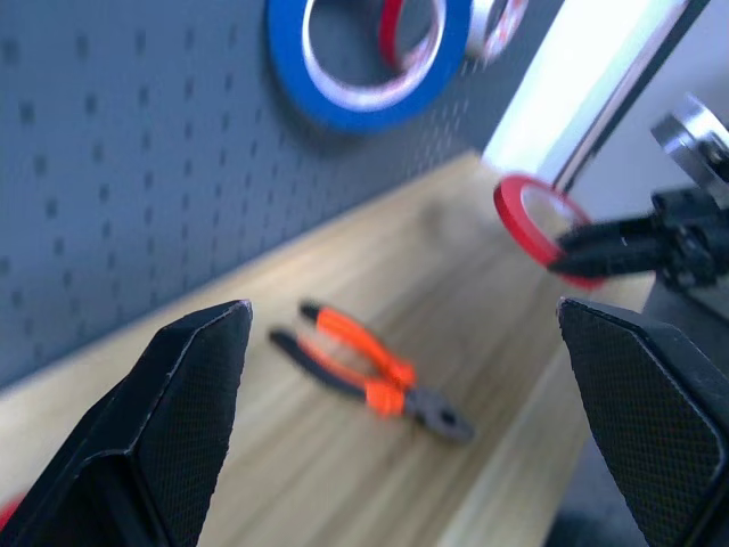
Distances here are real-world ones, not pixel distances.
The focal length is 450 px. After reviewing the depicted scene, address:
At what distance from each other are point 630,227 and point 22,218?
0.370m

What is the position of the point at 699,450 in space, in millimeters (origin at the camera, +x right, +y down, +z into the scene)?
(46, 24, 61)

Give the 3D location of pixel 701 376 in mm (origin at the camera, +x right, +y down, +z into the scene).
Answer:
(51, 15, 66)

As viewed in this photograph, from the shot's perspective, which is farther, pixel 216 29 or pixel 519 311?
pixel 519 311

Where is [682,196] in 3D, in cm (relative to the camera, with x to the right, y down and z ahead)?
(21.0, -5.2, 29.0)

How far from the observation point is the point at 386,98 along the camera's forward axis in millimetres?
298

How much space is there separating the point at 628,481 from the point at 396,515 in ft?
0.756

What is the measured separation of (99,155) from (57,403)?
0.154 metres

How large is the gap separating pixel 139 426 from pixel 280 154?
27.8 centimetres

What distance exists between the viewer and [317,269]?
400 millimetres

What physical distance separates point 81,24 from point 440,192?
42.1cm

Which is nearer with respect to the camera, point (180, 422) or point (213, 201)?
point (180, 422)

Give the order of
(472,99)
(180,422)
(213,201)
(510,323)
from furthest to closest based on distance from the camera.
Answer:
(472,99) > (510,323) > (213,201) > (180,422)

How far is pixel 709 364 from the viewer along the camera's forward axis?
0.226ft

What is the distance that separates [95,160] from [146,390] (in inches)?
7.59

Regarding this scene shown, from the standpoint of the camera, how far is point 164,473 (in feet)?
0.210

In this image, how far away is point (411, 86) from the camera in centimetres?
30.1

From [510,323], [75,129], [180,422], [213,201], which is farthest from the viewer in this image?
[510,323]

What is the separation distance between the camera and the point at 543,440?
1.133 feet

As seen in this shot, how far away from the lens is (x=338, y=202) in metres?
0.432

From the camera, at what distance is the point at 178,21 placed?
19.9cm

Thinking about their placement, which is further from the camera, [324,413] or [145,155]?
[324,413]

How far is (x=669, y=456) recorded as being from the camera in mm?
66
